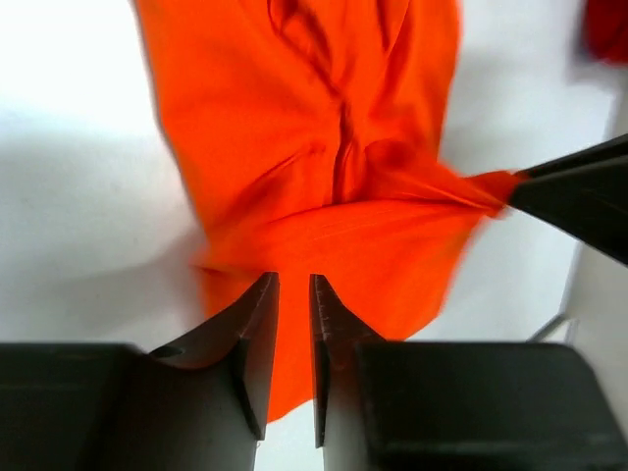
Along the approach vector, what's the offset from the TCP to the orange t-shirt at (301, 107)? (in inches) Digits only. 4.6
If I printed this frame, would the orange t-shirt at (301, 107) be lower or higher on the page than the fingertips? higher
